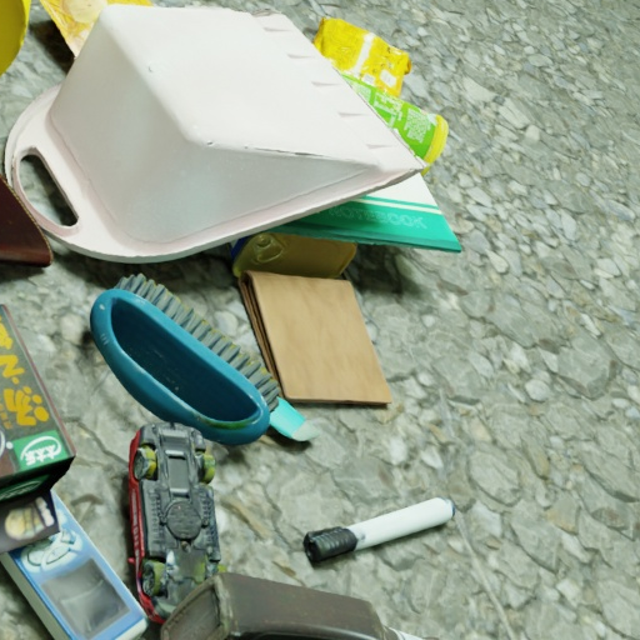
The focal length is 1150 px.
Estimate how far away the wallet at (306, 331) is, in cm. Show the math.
Edges: (241, 277), (390, 402)
Real size ≈ 14.9 cm
Apparent size = √((390 − 241)² + (402 − 277)²) = 194 px
Distance from the camera = focal length × real size ÷ apparent size = 1150 × 14.9 ÷ 194 = 88.3 cm
